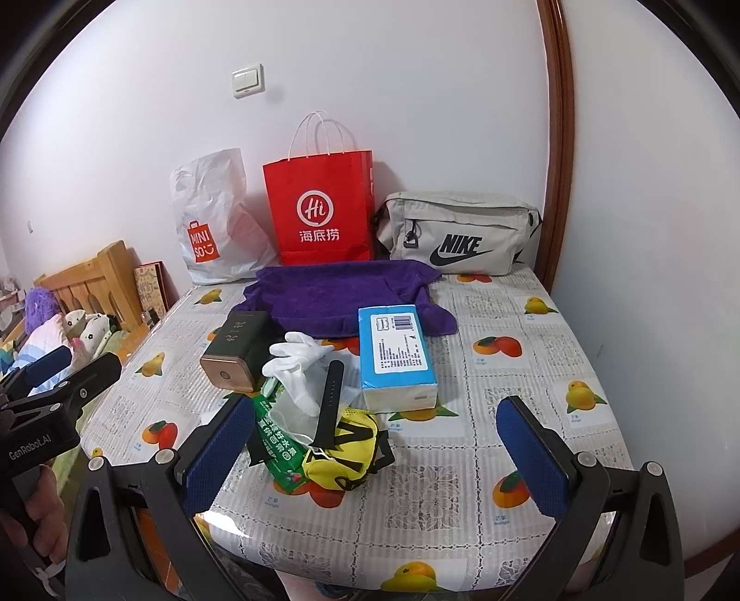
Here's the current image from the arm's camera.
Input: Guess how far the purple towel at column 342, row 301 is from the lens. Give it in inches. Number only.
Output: 22.1
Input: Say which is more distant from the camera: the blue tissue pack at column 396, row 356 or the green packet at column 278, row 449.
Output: blue tissue pack
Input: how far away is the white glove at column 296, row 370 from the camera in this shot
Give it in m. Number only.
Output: 0.338
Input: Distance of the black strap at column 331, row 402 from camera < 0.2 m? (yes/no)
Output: no
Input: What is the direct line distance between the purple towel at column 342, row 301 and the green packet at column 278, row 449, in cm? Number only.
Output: 32.9
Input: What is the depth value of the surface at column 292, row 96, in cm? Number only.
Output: 54.1
